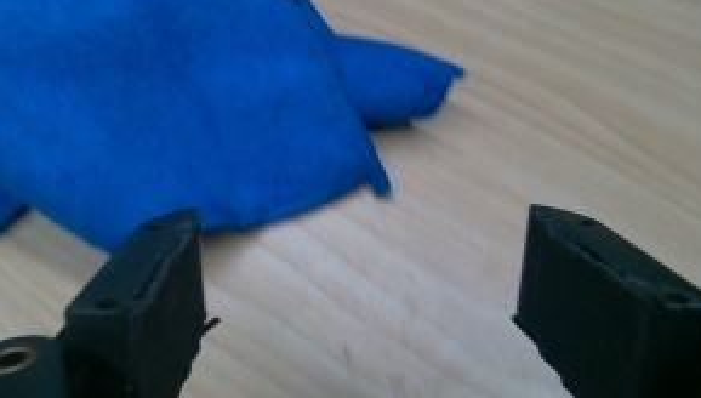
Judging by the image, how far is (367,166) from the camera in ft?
0.58

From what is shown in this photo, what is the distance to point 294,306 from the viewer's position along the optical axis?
15.3cm

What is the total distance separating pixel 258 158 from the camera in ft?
0.56

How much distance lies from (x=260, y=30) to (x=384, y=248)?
8.5 centimetres

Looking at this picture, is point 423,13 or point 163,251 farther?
point 423,13

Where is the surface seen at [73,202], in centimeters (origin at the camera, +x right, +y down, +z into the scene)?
(-8.1, 0.1, 14.8)

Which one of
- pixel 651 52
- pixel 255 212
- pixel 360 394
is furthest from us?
pixel 651 52

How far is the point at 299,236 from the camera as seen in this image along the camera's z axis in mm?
167

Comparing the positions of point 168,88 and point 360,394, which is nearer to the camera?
point 360,394

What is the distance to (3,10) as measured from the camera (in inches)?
6.46

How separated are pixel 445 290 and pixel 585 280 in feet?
0.27

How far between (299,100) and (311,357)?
3.28 inches

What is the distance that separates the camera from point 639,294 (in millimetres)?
70

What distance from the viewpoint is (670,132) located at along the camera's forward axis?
20.4 centimetres

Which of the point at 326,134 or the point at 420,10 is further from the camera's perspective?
the point at 420,10

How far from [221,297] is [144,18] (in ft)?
0.31

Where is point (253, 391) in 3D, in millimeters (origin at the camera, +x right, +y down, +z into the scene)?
(-26, 52, 138)

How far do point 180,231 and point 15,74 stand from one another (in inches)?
4.46

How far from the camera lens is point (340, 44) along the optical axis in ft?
0.62

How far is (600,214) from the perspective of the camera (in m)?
0.18

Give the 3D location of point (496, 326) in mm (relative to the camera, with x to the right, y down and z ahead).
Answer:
(42, 37, 155)

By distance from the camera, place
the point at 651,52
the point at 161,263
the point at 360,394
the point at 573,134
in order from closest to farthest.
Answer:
the point at 161,263 < the point at 360,394 < the point at 573,134 < the point at 651,52

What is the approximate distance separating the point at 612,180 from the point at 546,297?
117 mm
